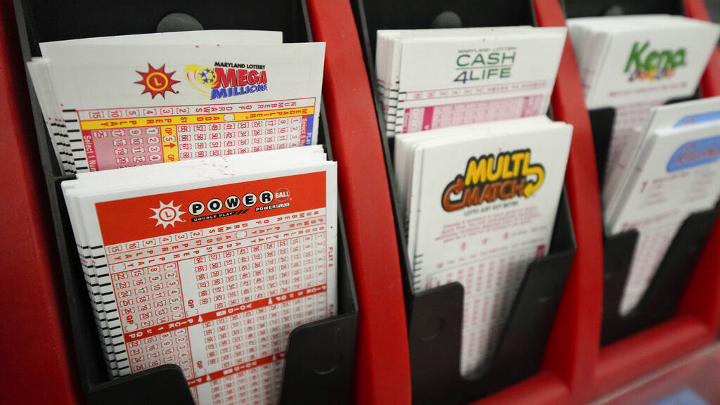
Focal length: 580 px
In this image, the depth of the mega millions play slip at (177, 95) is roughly 177 millimeters.
